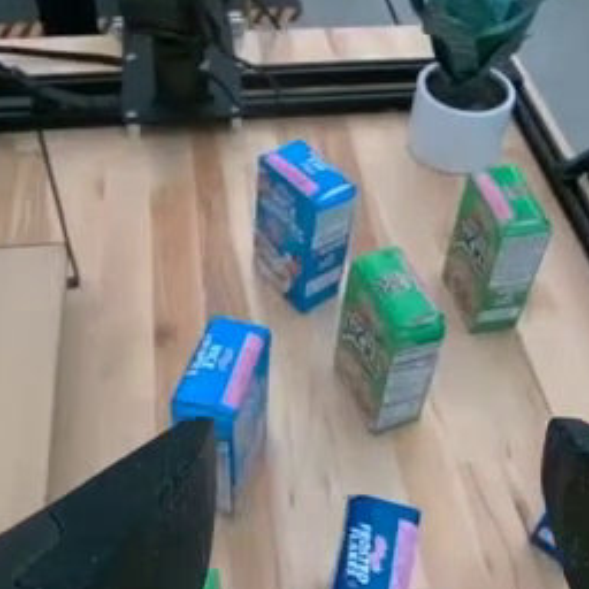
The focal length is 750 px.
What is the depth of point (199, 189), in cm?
74.8
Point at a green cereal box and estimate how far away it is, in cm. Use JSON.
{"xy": [389, 334], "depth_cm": 49.3}
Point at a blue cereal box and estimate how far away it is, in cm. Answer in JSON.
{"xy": [309, 194], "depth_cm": 56.1}
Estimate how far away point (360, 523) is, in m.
0.391
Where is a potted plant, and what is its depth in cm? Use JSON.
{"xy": [477, 19], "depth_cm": 70.0}
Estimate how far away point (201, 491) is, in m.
0.093
